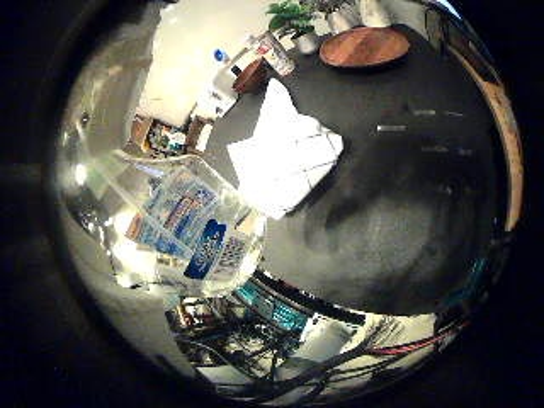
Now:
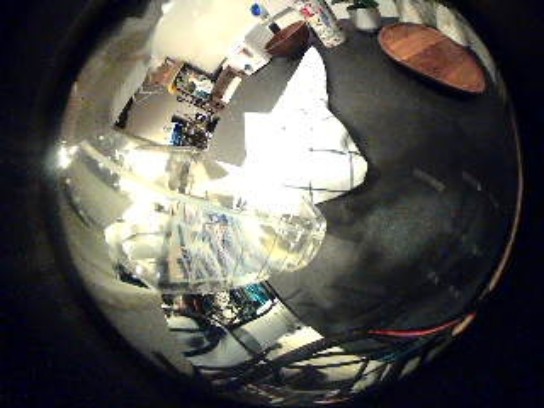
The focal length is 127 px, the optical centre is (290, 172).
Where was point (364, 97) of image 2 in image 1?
[322, 100]
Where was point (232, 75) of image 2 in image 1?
[201, 124]
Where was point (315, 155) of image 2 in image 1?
[302, 143]
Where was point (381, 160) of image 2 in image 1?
[351, 133]
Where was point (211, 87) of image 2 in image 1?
[184, 138]
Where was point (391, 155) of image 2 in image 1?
[356, 126]
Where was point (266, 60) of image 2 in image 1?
[233, 100]
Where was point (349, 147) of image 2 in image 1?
[324, 131]
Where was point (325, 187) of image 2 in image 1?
[315, 165]
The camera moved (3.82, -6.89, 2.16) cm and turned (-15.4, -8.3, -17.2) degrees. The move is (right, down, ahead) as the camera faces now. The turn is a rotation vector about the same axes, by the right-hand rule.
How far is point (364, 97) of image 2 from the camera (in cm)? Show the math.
Match in image 1: (322, 100)
Lens distortion: too large to triangulate
Estimated depth ≈ 18.9 cm
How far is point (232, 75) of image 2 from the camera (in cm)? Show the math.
Match in image 1: (201, 124)
Lens distortion: too large to triangulate
Estimated depth ≈ 108.3 cm
